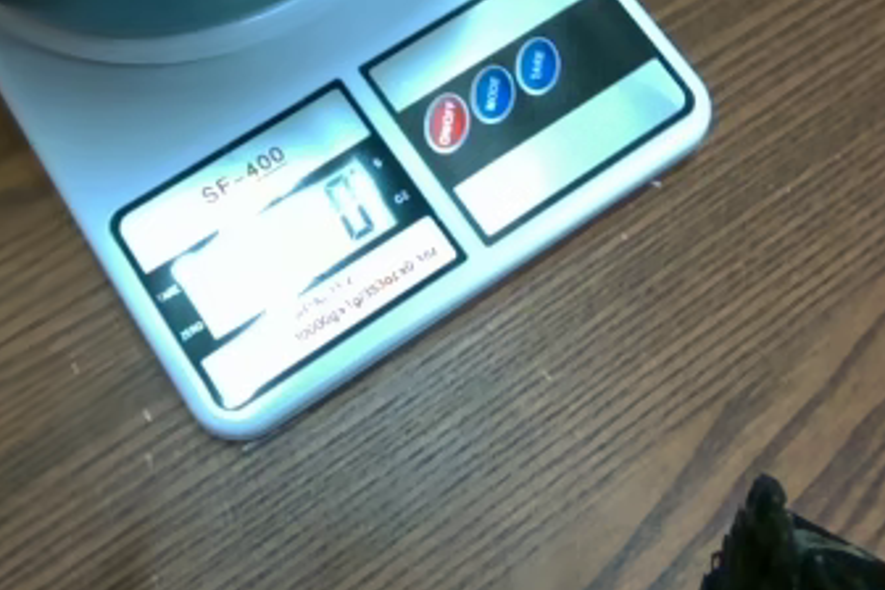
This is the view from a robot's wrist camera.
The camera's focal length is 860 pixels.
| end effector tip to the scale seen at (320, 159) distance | 13 cm |
